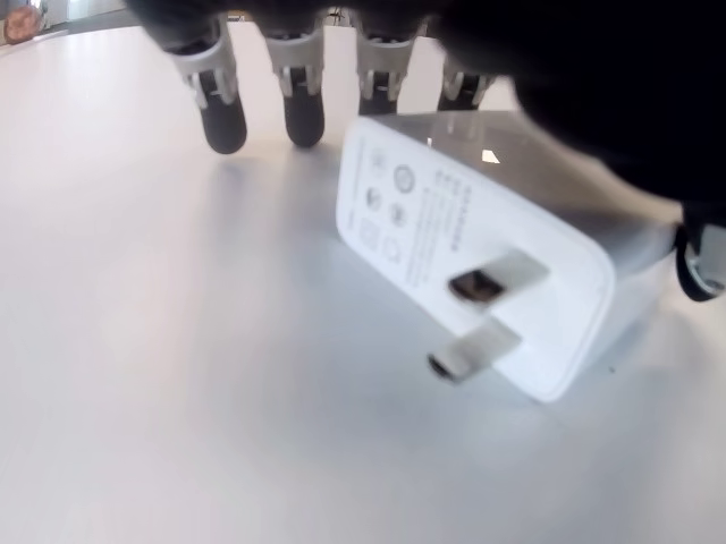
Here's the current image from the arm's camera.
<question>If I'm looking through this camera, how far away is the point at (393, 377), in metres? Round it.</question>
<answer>The point at (393, 377) sits about 0.07 m away.</answer>
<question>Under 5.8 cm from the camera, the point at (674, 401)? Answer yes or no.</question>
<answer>no</answer>
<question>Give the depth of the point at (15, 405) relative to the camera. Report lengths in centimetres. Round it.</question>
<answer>Somewhere near 6 cm.</answer>
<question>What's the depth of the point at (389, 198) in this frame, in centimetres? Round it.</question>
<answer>It's 8 cm away.</answer>
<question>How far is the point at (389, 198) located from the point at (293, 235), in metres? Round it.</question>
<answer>Straight line: 0.03 m.</answer>
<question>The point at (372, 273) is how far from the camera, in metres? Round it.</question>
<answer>I'd say 0.09 m.</answer>
